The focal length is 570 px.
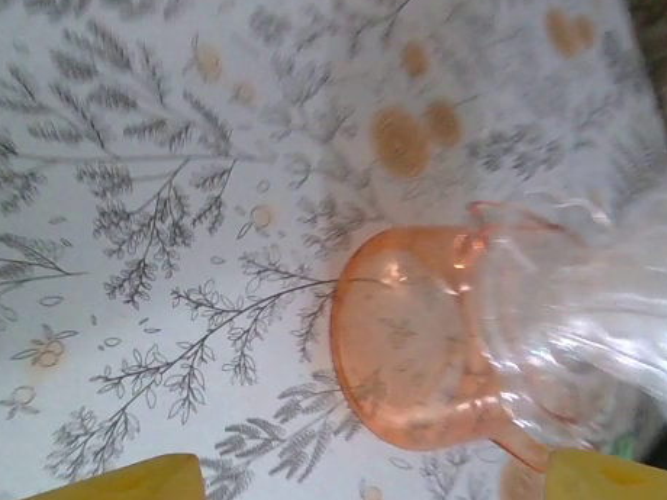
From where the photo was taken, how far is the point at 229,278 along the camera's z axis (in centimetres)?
22.8

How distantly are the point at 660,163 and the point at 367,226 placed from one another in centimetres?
36.2

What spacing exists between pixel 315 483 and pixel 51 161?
15.8 cm

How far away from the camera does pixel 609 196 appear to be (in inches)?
16.76

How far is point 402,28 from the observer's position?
0.32 m

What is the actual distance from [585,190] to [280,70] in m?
0.25

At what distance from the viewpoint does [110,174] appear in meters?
0.21

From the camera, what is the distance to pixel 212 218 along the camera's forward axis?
22.9cm

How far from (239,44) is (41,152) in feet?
0.33

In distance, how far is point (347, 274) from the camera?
0.26 metres

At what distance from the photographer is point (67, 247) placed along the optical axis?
196 mm

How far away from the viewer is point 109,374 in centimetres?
19.5

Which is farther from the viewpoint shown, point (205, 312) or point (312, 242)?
point (312, 242)

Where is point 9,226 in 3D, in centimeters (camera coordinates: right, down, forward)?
(-10.4, -0.7, 18.7)

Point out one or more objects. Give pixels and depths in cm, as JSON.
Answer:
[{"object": "orange dripper", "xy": [405, 342], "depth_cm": 27.5}]

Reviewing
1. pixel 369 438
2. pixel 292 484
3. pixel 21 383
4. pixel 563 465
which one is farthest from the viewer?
pixel 369 438

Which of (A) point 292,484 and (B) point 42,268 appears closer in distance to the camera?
(B) point 42,268

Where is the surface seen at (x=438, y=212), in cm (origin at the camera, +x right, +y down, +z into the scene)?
(5.8, -2.1, 30.7)
